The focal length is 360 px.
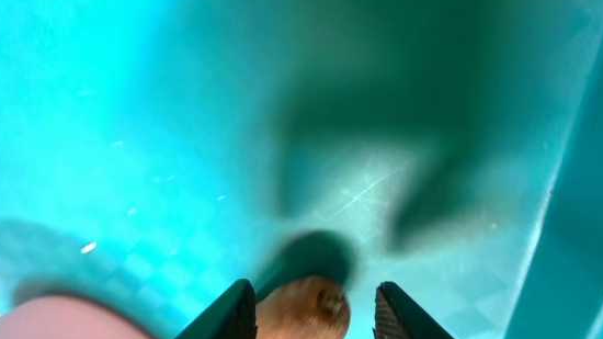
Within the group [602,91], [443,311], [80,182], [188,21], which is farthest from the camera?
[80,182]

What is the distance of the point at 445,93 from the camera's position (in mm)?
86

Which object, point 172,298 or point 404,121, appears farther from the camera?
point 172,298

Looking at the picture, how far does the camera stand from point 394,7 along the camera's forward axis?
8.1 cm

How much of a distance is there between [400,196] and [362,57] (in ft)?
0.136

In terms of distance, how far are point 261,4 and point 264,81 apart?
0.020 metres

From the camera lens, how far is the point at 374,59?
8.7 centimetres

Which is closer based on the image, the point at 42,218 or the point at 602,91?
the point at 602,91

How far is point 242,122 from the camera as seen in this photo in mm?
107

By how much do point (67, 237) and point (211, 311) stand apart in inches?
4.74

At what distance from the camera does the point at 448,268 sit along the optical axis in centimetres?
11.0

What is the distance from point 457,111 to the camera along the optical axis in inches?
3.42

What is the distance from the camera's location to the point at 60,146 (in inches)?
5.36

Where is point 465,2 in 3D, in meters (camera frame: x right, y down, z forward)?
(0.036, -0.036, 0.076)

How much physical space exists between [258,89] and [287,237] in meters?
0.052

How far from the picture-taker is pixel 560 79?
3.02 inches

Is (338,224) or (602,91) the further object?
(338,224)

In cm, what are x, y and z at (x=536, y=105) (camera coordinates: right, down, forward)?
(5.5, -1.5, 8.1)

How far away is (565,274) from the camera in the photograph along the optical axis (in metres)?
0.097

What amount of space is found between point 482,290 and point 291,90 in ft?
0.282

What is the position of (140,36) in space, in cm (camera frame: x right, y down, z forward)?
(-4.7, -3.9, 10.4)

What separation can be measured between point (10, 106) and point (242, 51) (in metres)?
0.100

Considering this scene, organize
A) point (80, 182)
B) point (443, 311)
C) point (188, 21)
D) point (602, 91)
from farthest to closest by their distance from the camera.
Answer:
point (80, 182)
point (443, 311)
point (188, 21)
point (602, 91)
